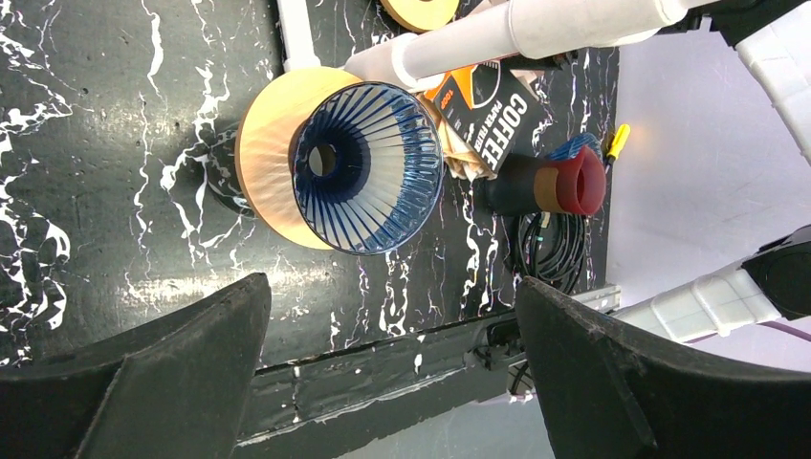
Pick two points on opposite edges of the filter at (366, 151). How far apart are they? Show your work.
Physical size: about 9.3 cm
Endpoints: (364, 82), (370, 253)
Size in pixels = sqrt((370 - 364)^2 + (253 - 82)^2) = 171 px
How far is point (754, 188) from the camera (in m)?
0.639
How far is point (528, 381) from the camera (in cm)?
67.9
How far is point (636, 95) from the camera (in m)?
0.767
